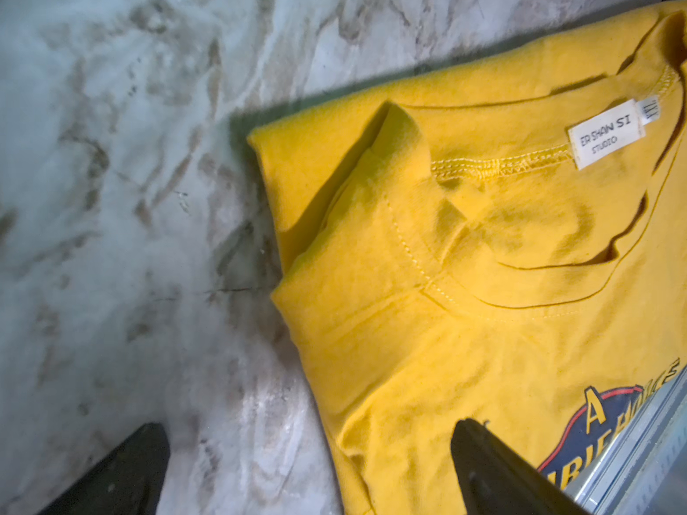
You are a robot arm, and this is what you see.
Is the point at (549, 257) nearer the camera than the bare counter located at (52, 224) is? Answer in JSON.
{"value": false}
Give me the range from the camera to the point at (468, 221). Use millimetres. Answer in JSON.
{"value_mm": 125}
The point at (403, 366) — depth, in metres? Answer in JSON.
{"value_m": 0.114}
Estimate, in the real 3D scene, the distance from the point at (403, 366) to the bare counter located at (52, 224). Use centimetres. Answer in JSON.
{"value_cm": 11.7}
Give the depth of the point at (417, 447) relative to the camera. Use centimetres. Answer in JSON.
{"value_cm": 12.6}
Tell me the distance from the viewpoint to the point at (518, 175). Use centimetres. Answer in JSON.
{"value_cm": 13.6}
